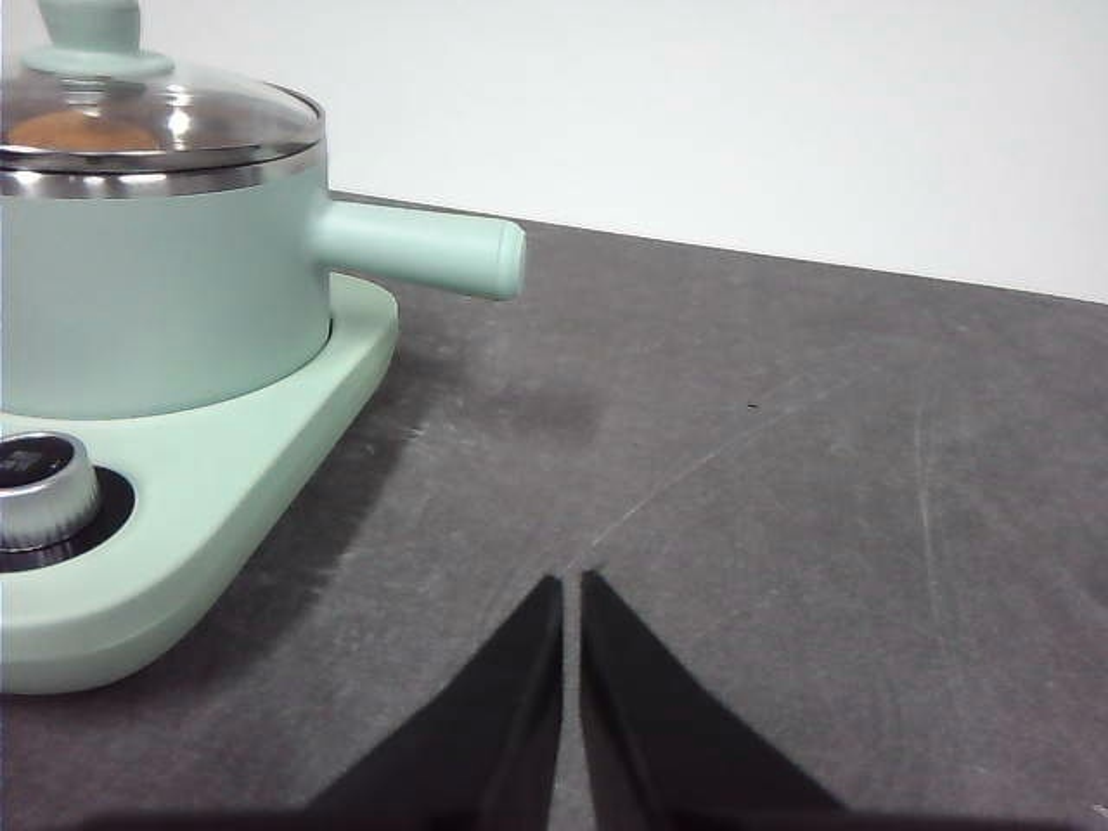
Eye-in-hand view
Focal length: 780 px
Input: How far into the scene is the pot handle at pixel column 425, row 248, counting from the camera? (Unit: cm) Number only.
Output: 30.1
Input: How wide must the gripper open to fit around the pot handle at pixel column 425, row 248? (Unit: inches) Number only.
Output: 1.1
